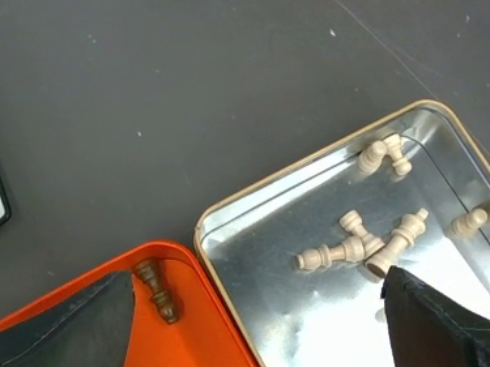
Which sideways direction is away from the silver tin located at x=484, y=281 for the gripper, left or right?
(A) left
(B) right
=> A
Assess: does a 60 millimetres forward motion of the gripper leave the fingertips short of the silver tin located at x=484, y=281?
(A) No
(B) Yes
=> B
